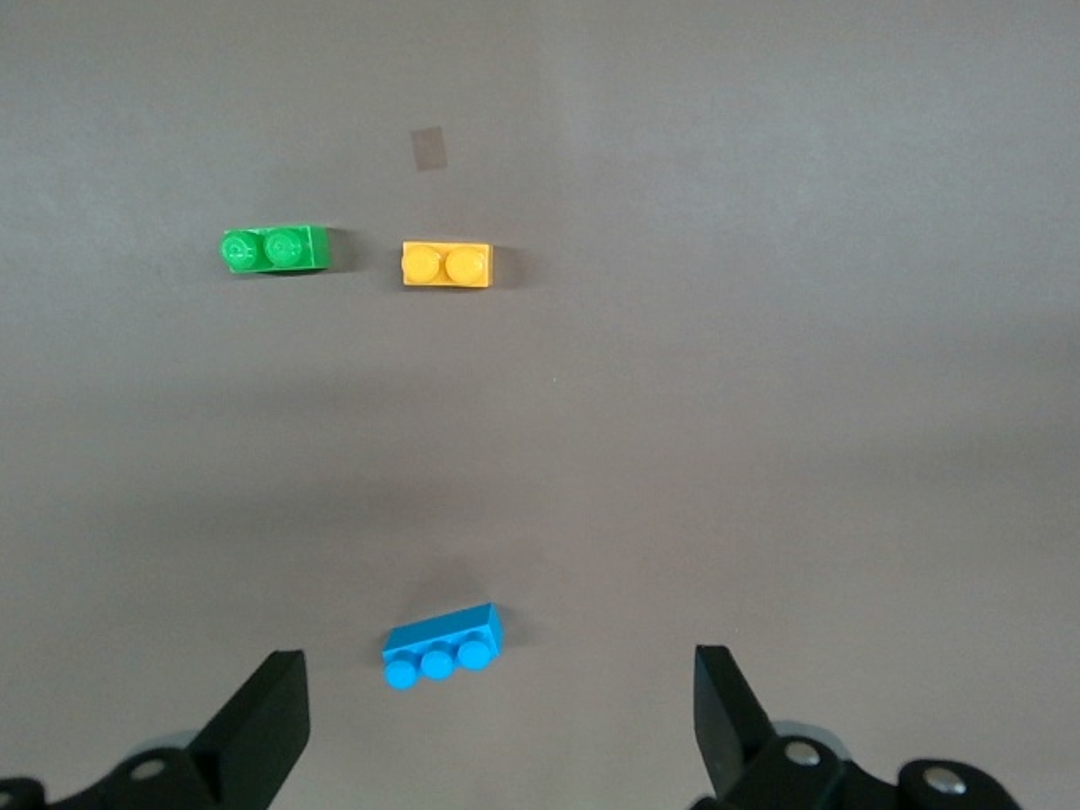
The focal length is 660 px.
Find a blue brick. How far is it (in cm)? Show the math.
Location: (442, 645)
Edge pixels: (384, 662), (504, 631)
Size in pixels = sqrt((504 - 384)**2 + (662 - 631)**2) = 124 px
True size ~ 10.2 cm
Depth = focal length * true size / size in pixels = 660 * 10.2 / 124 = 54.3 cm
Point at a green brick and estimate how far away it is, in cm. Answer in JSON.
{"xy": [277, 252], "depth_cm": 45.6}
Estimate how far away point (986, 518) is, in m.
0.56
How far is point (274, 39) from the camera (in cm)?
47.6
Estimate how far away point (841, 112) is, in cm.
48.8
